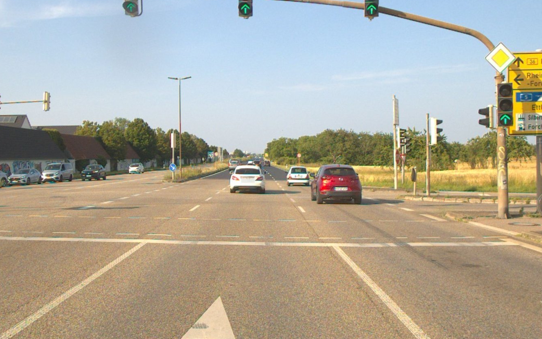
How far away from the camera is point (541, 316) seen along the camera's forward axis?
7.18 metres

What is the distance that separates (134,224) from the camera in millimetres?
17221

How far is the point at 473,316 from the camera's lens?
7.16m

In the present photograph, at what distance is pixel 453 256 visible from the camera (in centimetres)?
1185

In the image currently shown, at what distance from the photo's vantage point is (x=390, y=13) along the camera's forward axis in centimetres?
1831

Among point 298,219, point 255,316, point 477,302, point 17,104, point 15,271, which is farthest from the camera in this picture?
point 17,104

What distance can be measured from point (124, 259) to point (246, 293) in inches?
130

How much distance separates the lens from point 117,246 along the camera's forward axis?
491 inches

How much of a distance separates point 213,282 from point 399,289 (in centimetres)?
245

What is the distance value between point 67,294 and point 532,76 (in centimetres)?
1539

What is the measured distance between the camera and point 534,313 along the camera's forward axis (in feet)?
24.1

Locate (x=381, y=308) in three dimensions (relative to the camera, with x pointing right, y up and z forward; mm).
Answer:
(1235, -1491, 7468)

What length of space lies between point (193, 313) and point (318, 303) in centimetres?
148

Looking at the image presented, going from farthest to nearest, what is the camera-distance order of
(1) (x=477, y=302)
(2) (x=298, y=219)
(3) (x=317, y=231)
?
(2) (x=298, y=219) > (3) (x=317, y=231) > (1) (x=477, y=302)

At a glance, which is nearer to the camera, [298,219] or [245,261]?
[245,261]

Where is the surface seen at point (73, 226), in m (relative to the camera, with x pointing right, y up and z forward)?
(-4.94, -1.36, 16.26)

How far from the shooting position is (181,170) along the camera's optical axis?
2250 inches

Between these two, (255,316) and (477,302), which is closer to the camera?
(255,316)

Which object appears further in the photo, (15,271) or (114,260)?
(114,260)

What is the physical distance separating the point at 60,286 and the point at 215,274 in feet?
7.37

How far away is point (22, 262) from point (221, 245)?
13.4 feet

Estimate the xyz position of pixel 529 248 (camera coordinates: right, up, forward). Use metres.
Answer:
(4.92, -1.44, 12.76)

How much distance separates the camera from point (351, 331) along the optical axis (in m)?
6.32
